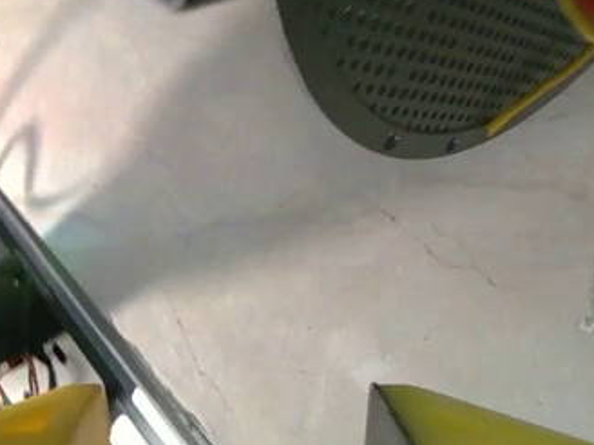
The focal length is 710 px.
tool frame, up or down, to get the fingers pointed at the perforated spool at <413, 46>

Up.

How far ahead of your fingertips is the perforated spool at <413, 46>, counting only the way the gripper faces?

7.3 centimeters.

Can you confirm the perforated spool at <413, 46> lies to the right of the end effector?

Yes.

